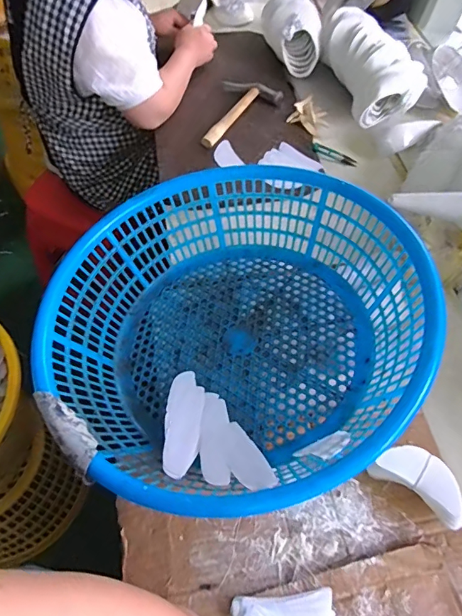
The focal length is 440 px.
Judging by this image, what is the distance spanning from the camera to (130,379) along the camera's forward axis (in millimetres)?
675

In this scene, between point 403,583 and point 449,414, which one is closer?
point 403,583

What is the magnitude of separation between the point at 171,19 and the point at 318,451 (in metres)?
1.046

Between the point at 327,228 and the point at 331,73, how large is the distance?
55.4 centimetres

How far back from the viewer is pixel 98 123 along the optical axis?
3.267 ft

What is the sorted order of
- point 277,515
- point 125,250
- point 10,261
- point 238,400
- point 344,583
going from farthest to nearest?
point 10,261 → point 125,250 → point 238,400 → point 277,515 → point 344,583

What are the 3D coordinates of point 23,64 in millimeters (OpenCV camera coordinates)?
(-416, -489, 885)

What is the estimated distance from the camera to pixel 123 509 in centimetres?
57.2

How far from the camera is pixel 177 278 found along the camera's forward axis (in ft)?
2.544

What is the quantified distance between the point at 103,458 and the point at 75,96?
30.45 inches

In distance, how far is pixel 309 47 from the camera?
1.058 m

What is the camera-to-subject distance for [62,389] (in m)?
0.572

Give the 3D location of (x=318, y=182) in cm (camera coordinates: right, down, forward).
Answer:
(14.2, -20.3, 71.4)

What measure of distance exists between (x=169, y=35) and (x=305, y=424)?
951mm

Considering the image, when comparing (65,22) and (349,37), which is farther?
(349,37)

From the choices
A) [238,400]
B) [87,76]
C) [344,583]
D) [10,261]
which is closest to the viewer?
[344,583]

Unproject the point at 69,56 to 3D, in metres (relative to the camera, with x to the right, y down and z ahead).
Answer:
(-0.304, -0.477, 0.835)

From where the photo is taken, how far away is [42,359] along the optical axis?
0.569 meters

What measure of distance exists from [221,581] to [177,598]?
0.053m

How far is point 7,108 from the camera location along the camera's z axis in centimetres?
149.3

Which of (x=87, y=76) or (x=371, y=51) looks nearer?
(x=87, y=76)

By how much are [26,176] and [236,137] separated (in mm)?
1033

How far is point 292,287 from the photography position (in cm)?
73.3
